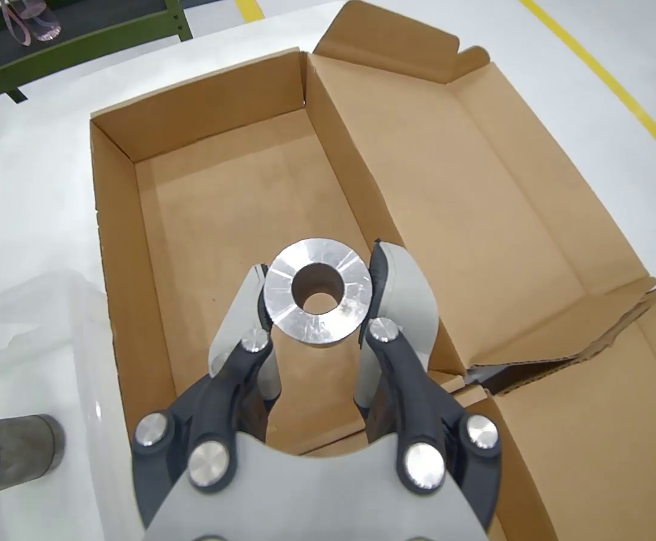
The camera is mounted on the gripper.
### Is the spot at pixel <287, 124> nearer the camera than the spot at pixel <566, 82>, or is it the reverse? Answer in a sentence.
The nearer to the camera, of the spot at pixel <287, 124> and the spot at pixel <566, 82>, is the spot at pixel <287, 124>.

### Which is the more faraway one, the spot at pixel <440, 289> or the spot at pixel <75, 38>? Answer in a sentence.
Given the spot at pixel <440, 289> and the spot at pixel <75, 38>, the farther one from the lens is the spot at pixel <75, 38>.

### What's the depth of the spot at pixel <539, 111> in this frame (mm)? Answer in a sentence.
Looking through the camera, the spot at pixel <539, 111> is about 1147 millimetres away.

### Looking at this photo, what's the depth of the spot at pixel <204, 56> (mm)? Answer in a sentence.
The spot at pixel <204, 56> appears at a camera distance of 361 millimetres.

### Quick one: depth of the spot at pixel <342, 271> (mm)? Answer in a sentence.
The range from the camera to the spot at pixel <342, 271> is 108 millimetres.

